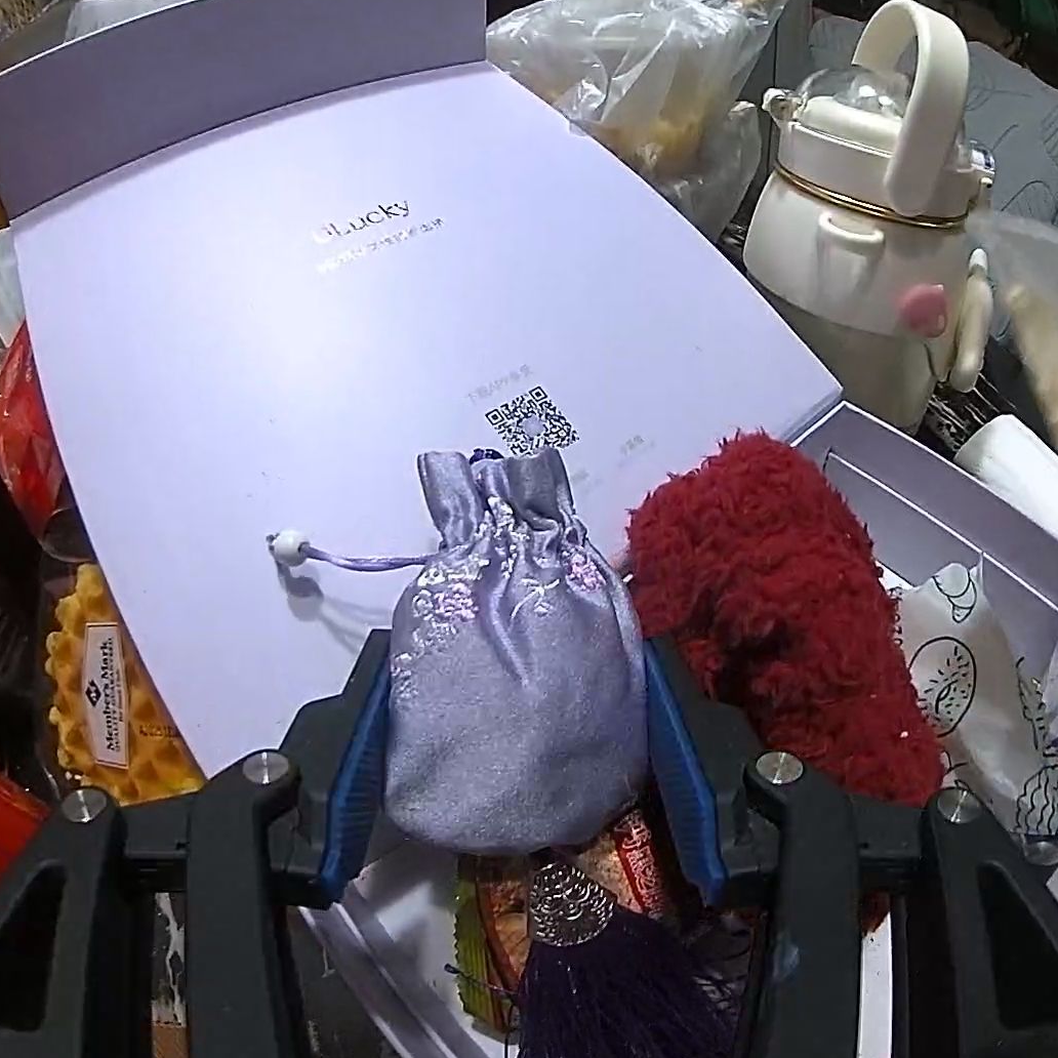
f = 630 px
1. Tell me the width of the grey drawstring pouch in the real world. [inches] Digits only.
1.7
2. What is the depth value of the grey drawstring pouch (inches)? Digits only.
3.8
